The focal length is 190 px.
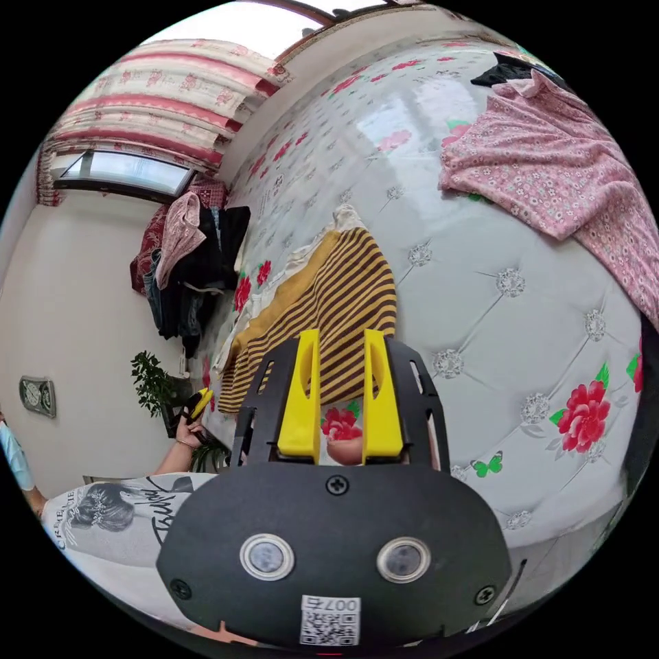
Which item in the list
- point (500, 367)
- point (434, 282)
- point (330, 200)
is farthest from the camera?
point (330, 200)

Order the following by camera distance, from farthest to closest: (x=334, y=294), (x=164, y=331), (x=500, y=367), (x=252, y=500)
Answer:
1. (x=164, y=331)
2. (x=334, y=294)
3. (x=500, y=367)
4. (x=252, y=500)

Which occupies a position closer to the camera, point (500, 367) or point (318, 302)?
point (500, 367)

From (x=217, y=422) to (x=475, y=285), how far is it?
1.111m

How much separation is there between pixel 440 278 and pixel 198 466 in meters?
2.295

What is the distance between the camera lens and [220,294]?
1.003 m

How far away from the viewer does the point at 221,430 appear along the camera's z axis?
79.3 centimetres

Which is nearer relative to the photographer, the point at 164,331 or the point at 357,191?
the point at 357,191

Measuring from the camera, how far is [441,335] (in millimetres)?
238

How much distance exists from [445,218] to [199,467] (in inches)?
93.38

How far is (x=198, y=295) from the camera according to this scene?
94.0 centimetres

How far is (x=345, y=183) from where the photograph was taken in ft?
1.348

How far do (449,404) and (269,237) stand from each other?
0.749 m

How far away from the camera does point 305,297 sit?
0.414 m

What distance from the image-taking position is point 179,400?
1.153 metres

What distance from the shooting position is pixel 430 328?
0.819 feet

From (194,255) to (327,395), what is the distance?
77.9 cm

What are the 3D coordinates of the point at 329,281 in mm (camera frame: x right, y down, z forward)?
(5, -100, 349)

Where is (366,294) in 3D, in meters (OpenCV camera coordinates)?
(0.061, -0.064, 0.292)

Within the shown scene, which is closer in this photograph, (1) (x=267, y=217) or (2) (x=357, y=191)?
(2) (x=357, y=191)

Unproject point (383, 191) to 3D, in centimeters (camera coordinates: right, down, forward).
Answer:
(11.8, -30.3, 32.9)

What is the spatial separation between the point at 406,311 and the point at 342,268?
137mm

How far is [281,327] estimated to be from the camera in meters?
0.447
